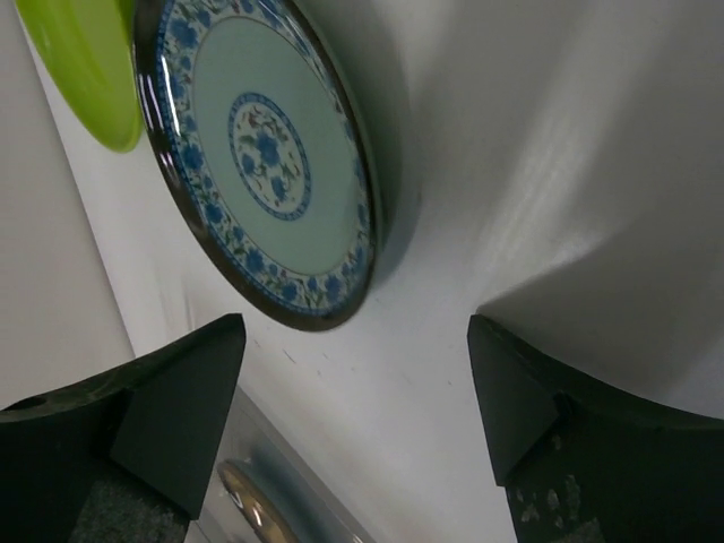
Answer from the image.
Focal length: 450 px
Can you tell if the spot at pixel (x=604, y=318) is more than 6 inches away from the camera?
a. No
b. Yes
a
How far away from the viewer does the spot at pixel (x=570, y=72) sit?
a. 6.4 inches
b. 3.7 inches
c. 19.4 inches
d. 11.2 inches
b
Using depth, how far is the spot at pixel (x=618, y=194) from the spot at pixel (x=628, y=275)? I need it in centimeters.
2.0 centimeters
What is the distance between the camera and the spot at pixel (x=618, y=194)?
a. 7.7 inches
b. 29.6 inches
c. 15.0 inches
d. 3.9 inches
d
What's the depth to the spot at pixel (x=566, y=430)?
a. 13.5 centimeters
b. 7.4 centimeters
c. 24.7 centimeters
b
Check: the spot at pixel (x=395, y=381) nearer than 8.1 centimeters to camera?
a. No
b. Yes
a
